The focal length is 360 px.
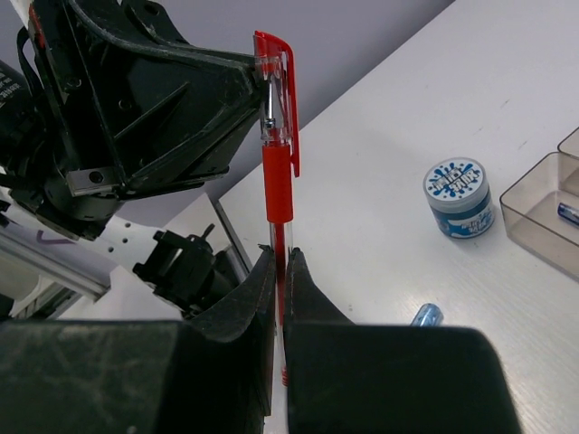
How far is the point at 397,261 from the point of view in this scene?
432mm

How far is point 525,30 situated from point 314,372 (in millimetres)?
713

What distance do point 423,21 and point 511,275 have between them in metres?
0.645

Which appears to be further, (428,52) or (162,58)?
(428,52)

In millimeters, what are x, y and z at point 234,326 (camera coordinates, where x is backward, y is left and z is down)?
(-74, 13, 23)

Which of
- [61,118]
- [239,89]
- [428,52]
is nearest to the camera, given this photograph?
[239,89]

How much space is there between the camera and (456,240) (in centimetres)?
41.1

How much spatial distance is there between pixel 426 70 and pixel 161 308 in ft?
2.054

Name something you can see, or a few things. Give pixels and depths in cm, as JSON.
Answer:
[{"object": "red pen", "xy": [279, 166], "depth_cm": 12.5}]

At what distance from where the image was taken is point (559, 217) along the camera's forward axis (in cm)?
36.5

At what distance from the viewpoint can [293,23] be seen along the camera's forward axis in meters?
0.666

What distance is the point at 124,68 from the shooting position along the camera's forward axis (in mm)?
166

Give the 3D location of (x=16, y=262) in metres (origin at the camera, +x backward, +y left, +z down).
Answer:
(-0.640, 0.512, 0.088)

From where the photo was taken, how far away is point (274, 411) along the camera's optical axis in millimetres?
95

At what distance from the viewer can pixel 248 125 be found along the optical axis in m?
0.145

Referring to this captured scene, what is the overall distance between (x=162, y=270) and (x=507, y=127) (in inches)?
18.91

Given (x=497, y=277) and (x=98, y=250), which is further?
(x=98, y=250)

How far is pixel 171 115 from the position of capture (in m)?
0.153
